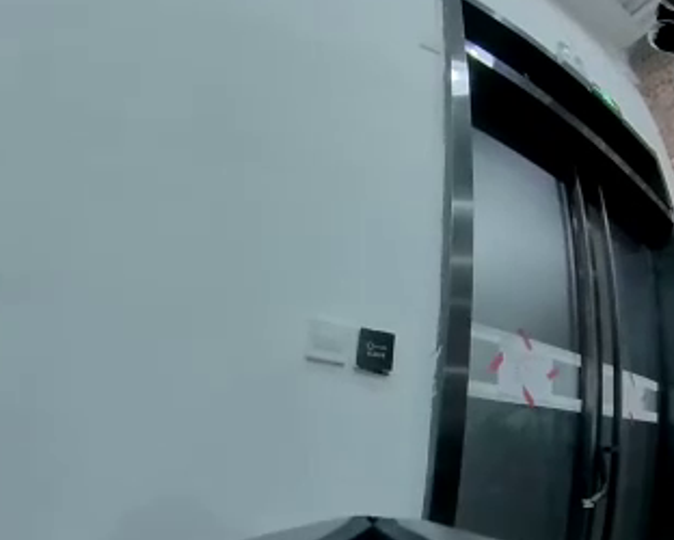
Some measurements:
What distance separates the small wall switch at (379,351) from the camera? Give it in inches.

Looks like 26.7 in.

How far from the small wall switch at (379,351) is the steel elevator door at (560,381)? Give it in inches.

About 35.2 in.

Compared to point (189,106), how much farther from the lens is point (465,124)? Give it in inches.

My estimate is 9.7 in.

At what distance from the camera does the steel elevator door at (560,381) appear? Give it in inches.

About 41.1 in from the camera.

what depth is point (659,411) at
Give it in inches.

Looks like 49.2 in.

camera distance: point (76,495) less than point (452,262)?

Yes.

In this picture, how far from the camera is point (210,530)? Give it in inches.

Somewhere near 17.6 in.

